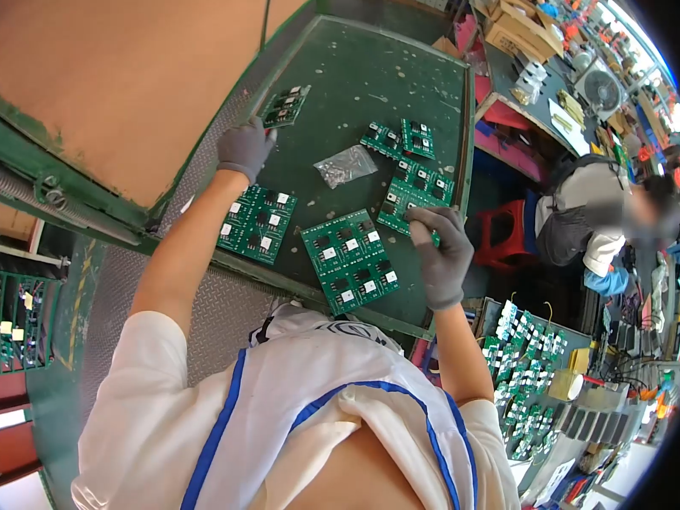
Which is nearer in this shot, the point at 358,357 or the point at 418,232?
the point at 358,357

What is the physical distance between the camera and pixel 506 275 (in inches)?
48.00

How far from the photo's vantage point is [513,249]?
1160 mm

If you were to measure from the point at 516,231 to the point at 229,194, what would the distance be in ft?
4.38

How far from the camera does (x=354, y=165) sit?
507mm

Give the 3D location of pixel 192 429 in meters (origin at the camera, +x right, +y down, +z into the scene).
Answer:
(-0.103, 0.131, 0.140)

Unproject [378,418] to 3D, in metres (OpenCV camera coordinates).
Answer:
(0.036, 0.136, 0.189)

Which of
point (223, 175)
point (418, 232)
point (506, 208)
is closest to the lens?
point (418, 232)

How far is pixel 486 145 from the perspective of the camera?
1.28m

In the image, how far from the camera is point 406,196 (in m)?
0.51

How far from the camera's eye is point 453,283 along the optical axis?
11.97 inches

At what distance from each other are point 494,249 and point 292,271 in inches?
49.90

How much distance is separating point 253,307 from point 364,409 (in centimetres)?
29.7

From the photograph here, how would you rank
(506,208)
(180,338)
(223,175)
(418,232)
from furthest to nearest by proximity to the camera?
(506,208), (223,175), (418,232), (180,338)

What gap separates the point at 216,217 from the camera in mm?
342

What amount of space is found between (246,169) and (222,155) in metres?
0.05

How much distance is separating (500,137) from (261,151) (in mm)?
1467

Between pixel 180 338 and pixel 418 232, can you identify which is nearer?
pixel 180 338

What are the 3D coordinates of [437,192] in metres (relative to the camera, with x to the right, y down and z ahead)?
(0.206, -0.129, 0.515)

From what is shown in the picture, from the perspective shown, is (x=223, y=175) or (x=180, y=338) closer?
(x=180, y=338)

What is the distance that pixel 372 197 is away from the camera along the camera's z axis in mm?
526

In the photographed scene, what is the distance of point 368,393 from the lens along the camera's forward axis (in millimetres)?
228

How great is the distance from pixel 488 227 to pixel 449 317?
133.0 cm
